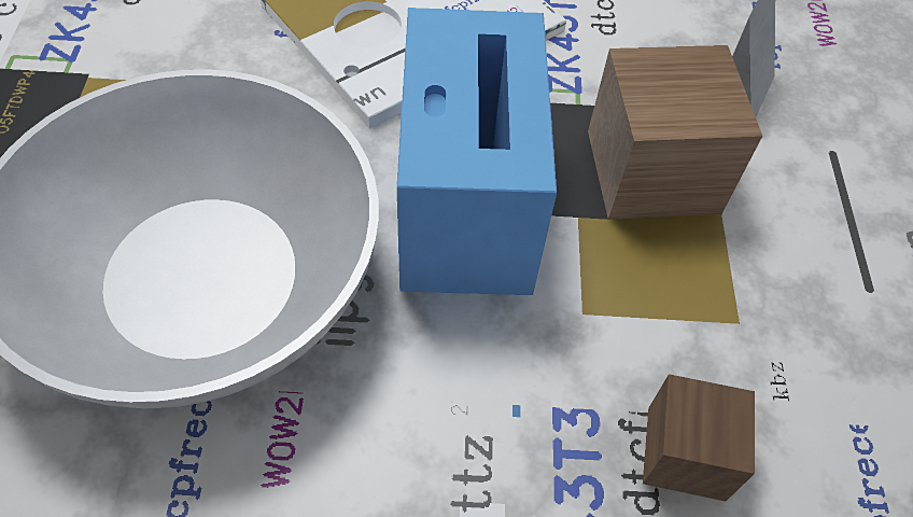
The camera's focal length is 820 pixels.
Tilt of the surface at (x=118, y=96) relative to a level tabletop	82 deg
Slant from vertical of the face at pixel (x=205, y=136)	43 deg
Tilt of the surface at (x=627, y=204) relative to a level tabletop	90 deg
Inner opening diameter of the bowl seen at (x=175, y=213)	0.15 meters
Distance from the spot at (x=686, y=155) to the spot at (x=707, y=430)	0.12 meters
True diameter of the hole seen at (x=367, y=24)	0.04 meters
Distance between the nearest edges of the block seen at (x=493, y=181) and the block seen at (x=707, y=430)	0.07 meters
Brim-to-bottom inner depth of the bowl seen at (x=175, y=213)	0.04 meters
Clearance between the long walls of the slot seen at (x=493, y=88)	0.01 meters
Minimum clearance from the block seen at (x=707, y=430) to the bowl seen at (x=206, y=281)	0.12 meters
